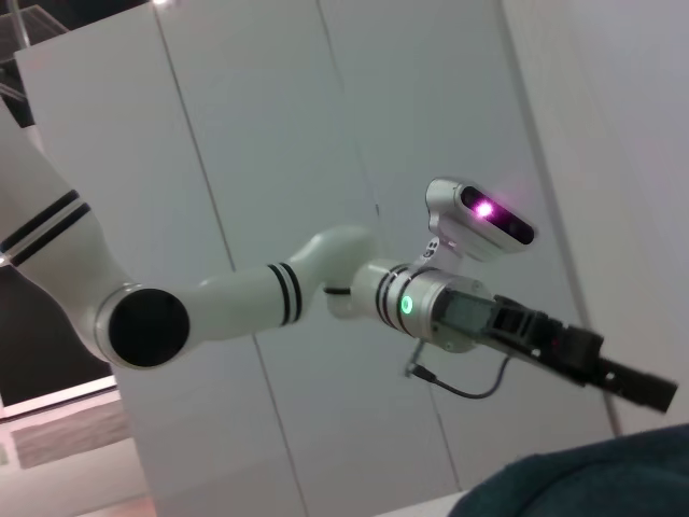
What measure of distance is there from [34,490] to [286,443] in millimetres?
2710

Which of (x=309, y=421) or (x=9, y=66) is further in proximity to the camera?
(x=9, y=66)

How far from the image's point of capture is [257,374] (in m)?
1.487

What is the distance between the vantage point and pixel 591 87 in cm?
93.3

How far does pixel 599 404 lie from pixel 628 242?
1.797 ft

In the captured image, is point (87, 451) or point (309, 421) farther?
point (87, 451)

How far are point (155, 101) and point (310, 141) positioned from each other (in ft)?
1.124

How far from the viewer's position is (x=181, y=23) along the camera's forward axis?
1359 mm

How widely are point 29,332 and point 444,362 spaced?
4065 mm

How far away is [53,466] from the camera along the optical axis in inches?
150.44

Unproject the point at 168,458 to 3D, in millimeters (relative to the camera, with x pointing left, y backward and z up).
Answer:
(431, -1544, -464)

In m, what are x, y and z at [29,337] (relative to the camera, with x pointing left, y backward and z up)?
(2.282, -4.663, -0.545)

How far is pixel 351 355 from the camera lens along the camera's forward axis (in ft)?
4.763

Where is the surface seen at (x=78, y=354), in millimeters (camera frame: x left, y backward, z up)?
(1941, -4663, -668)

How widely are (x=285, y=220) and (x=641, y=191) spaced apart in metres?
0.729

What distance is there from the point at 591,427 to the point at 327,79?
36.19 inches

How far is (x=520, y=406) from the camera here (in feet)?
4.705

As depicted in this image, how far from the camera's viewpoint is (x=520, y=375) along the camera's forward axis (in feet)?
4.687

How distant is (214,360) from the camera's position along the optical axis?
1494 millimetres

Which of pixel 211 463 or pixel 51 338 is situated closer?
pixel 211 463

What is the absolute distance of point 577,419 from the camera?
1410 mm
